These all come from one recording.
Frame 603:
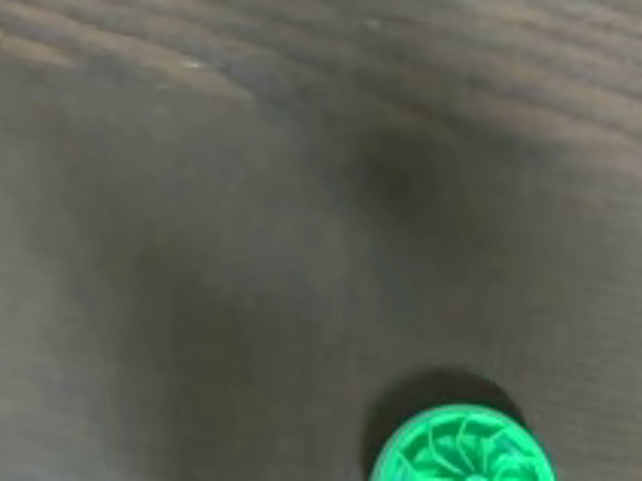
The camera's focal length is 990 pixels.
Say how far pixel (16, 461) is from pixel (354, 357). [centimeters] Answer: 10.6 centimetres
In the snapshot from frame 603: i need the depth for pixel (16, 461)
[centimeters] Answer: 28.7 centimetres
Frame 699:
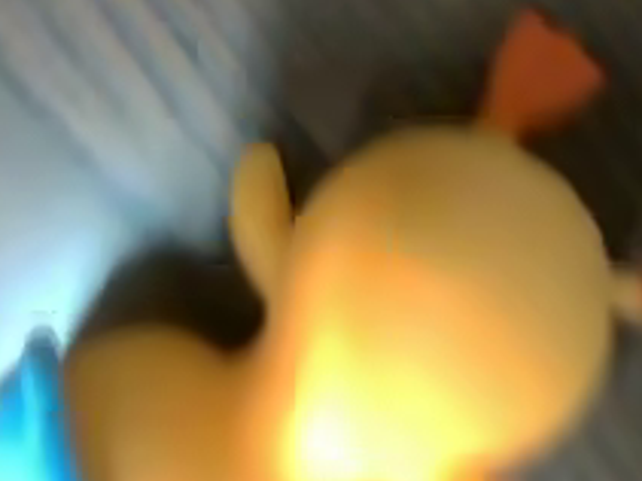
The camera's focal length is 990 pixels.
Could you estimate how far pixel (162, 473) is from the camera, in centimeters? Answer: 13.9 centimetres
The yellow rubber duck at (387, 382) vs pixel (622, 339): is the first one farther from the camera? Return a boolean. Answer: false
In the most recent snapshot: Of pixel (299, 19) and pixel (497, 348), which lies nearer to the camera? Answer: pixel (497, 348)
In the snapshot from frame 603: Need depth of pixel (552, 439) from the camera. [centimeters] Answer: 30.2 centimetres
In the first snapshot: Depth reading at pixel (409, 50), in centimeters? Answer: 34.7 centimetres
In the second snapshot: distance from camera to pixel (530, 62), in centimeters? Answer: 15.9 centimetres
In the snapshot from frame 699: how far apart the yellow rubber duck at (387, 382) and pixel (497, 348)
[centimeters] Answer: 1.6 centimetres
